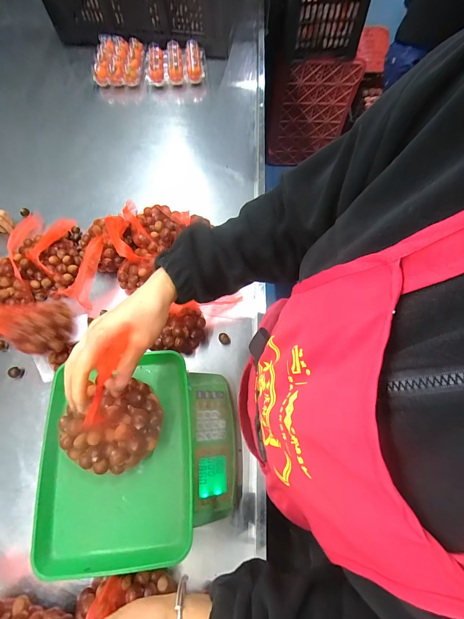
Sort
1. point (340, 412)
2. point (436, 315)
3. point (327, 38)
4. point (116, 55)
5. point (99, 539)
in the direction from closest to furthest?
point (436, 315) < point (340, 412) < point (99, 539) < point (116, 55) < point (327, 38)

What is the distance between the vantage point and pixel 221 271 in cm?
36.3

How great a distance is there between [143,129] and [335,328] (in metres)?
0.875

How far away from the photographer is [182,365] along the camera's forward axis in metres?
0.490

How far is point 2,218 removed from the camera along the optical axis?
0.670m

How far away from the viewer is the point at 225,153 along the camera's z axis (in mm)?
795

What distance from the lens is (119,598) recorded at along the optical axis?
1.377 feet

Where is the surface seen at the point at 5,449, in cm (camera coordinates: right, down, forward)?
(-42.9, 26.5, 53.7)

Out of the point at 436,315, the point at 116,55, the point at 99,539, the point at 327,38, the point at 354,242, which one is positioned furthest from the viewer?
the point at 327,38

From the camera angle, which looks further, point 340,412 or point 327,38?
point 327,38

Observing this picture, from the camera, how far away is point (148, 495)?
423 millimetres

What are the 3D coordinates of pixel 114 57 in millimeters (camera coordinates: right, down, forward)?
(-357, -763, 858)

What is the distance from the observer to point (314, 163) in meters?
0.315

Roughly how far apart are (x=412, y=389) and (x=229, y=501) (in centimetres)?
42.8

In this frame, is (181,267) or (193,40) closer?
(181,267)

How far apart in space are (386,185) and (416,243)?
0.061 meters

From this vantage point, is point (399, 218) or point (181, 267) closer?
point (399, 218)

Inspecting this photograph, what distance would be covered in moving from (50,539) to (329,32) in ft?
6.490

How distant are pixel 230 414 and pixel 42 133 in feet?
2.804

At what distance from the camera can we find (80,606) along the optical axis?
0.427m

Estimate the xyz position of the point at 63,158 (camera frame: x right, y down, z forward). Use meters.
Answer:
(-0.439, -0.394, 0.740)

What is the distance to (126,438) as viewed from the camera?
39.4cm

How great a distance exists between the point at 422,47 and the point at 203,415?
730 mm
